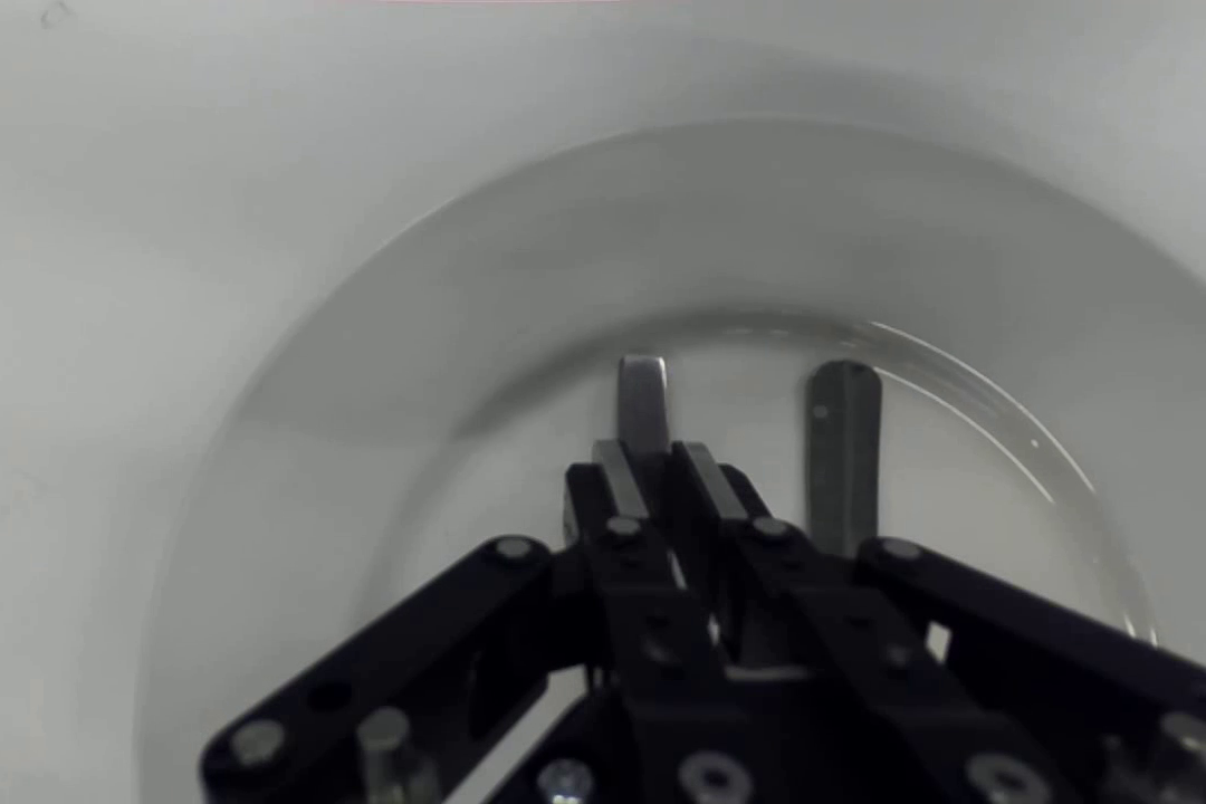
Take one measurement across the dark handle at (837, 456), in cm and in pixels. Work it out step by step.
Physical size ≈ 1.6 cm
Edge pixels: (804, 456), (879, 458)
Apparent size = √((879 − 804)² + (458 − 456)²) = 75 px
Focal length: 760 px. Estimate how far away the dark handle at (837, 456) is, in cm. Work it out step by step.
Distance from the camera = focal length × physical size ÷ apparent size = 760 × 1.6 ÷ 75 = 16.2 cm
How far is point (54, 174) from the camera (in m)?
0.194
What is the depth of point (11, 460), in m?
0.188
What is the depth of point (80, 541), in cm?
18.6
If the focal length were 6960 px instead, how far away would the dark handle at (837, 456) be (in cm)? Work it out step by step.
Distance from the camera = focal length × physical size ÷ apparent size = 6960 × 1.6 ÷ 75 = 148.5 cm
